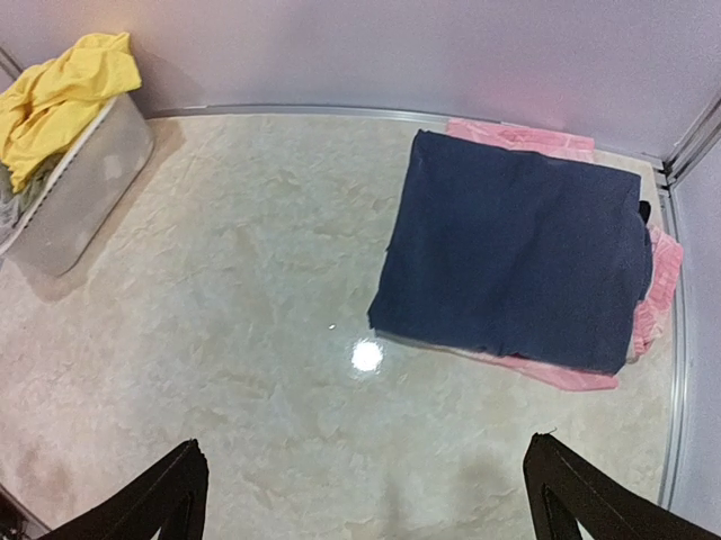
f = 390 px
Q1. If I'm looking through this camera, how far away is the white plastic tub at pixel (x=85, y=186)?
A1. Approx. 43.4 centimetres.

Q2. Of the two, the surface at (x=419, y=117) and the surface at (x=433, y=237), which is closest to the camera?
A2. The surface at (x=433, y=237).

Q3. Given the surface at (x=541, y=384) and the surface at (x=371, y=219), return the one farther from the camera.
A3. The surface at (x=371, y=219).

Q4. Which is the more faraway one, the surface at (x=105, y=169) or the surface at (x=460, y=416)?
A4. The surface at (x=105, y=169).

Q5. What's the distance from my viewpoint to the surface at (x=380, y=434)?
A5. Approx. 36.6 centimetres.

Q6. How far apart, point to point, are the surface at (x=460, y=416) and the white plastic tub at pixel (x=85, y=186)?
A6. Approx. 56.0 centimetres.

